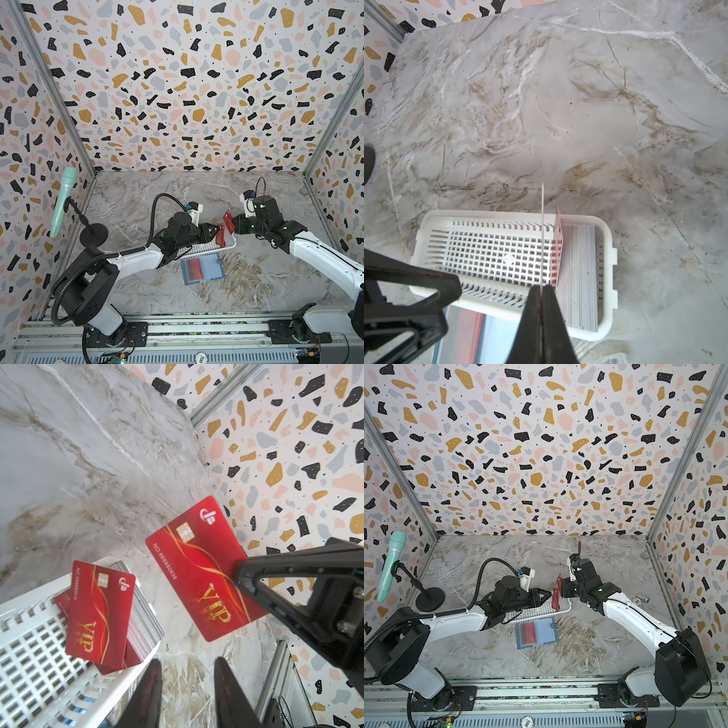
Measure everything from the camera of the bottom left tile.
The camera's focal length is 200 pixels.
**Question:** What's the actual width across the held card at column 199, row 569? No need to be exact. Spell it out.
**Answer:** Five centimetres

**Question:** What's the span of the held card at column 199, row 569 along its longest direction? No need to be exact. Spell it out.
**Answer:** Eight centimetres

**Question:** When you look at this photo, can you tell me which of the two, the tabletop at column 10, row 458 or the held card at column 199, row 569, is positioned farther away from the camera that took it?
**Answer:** The tabletop

